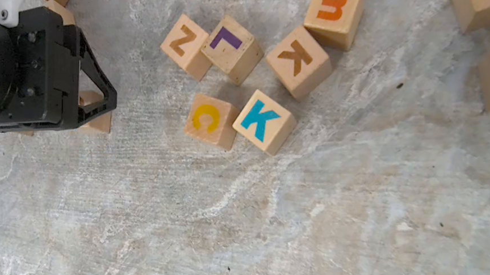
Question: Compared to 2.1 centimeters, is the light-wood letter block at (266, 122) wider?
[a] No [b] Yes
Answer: [b] Yes

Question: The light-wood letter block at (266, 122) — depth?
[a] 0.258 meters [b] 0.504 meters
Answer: [a] 0.258 meters

